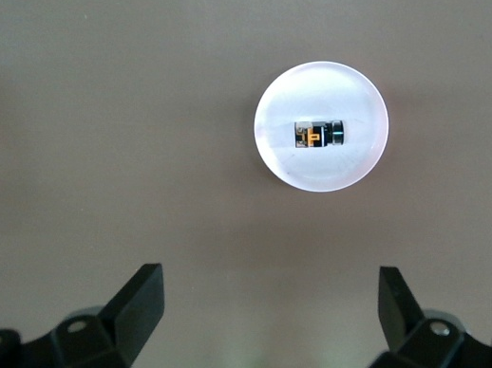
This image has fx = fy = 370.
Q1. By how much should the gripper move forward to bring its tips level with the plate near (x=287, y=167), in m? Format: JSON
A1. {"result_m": 0.375}

